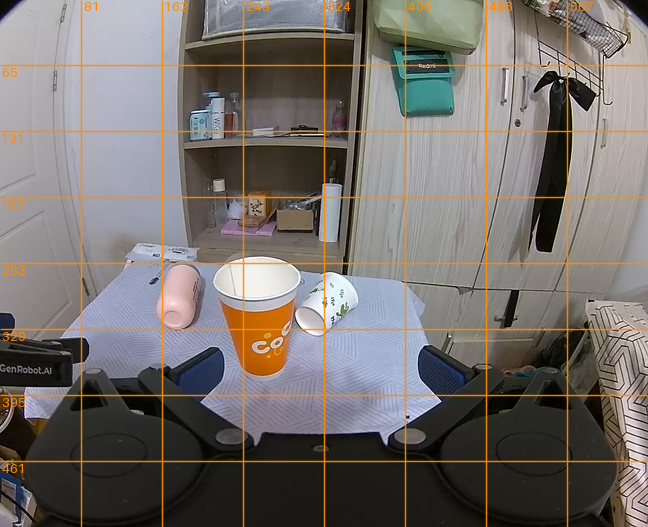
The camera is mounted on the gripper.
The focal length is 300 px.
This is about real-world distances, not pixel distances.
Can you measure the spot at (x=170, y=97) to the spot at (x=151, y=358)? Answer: 110 cm.
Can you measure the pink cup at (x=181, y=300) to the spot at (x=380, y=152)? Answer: 55 cm.
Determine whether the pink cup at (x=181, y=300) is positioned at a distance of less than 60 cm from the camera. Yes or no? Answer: Yes.
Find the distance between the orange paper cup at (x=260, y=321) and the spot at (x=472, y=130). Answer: 68 cm.
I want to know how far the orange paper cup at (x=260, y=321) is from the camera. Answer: 30 cm.
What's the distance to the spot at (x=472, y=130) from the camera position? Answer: 61 cm.
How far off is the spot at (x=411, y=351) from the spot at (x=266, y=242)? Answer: 62 cm.
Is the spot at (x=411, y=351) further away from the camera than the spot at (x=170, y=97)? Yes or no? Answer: No.
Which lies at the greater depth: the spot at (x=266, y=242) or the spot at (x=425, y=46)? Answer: The spot at (x=266, y=242).
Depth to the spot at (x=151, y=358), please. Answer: 37 cm.
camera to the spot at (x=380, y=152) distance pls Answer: 67 cm.
